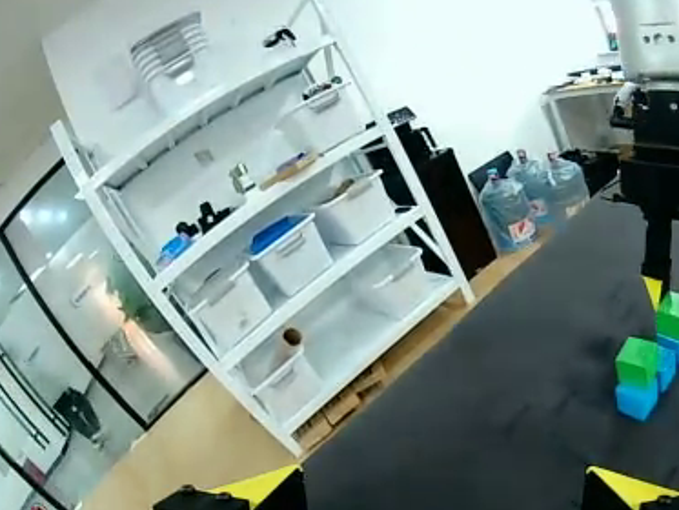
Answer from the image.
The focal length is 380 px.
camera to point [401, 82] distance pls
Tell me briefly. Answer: From where the picture was taken, point [401, 82] is about 2061 mm away.
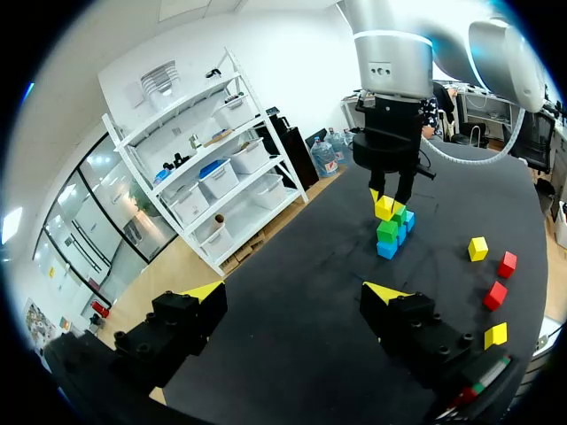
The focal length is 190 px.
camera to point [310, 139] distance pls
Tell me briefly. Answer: From where the picture was taken, point [310, 139] is about 2214 mm away.
